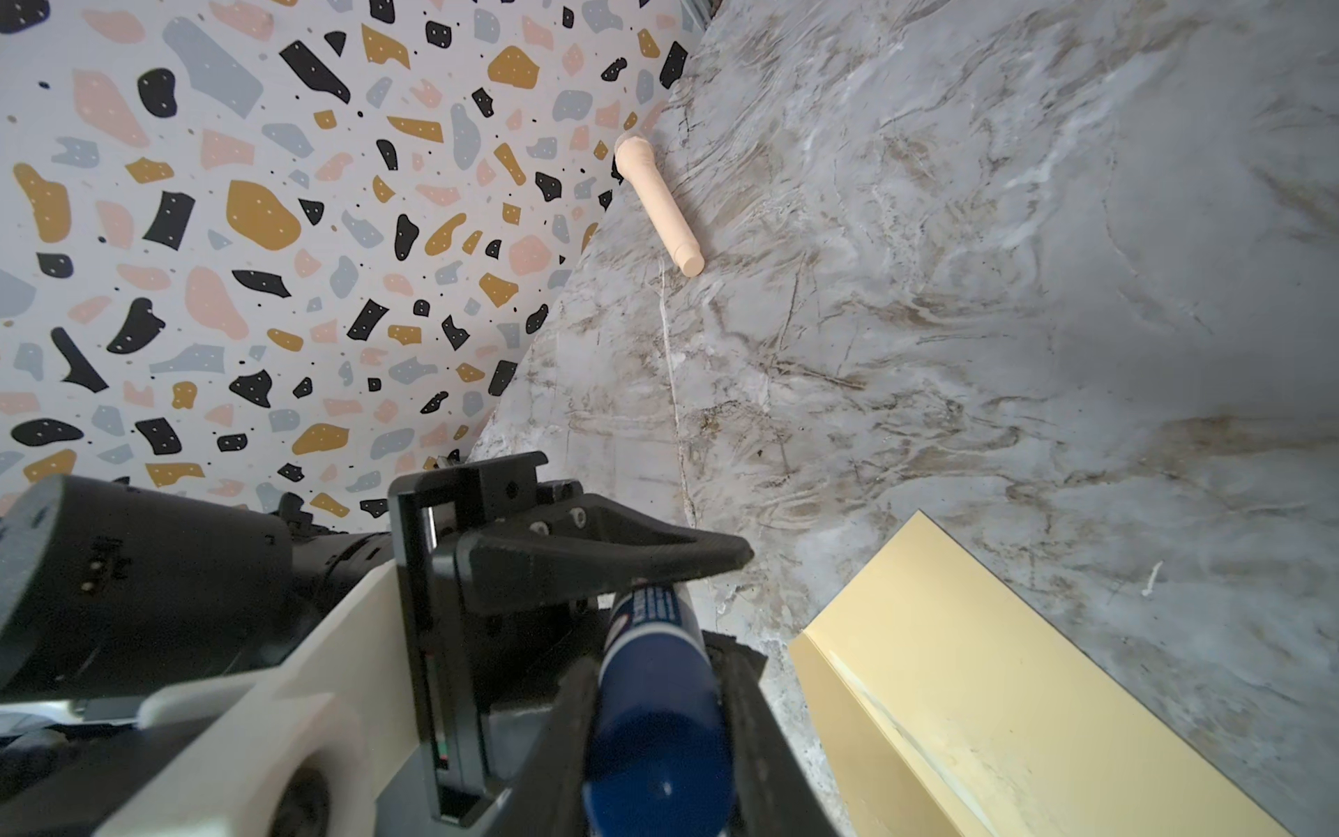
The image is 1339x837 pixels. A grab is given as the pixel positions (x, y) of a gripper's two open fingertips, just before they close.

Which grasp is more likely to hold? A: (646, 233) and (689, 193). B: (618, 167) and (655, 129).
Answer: A

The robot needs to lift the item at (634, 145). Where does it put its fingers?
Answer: [[642, 223], [685, 184]]

